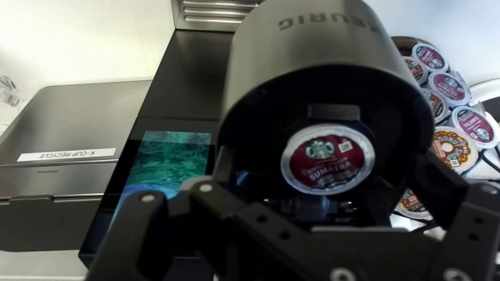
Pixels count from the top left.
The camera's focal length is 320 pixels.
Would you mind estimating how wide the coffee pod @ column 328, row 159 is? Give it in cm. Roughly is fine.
5 cm.
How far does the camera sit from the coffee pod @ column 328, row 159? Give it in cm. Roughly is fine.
17 cm.
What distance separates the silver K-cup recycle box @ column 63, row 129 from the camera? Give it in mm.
424 mm.
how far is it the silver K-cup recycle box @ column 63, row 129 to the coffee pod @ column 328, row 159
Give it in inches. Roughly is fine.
15 in.
